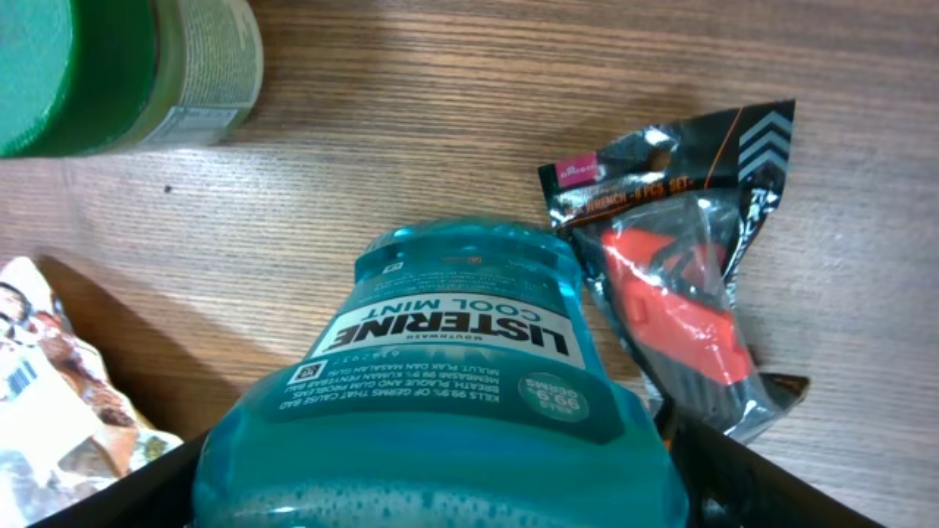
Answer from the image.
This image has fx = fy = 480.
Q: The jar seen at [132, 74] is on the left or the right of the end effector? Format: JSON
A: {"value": "left"}
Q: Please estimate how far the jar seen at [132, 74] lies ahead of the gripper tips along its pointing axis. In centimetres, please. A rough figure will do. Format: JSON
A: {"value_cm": 4}
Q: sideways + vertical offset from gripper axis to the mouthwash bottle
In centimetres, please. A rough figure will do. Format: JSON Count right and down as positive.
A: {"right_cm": 0, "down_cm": -3}
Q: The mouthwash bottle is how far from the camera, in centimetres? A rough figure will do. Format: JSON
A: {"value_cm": 6}
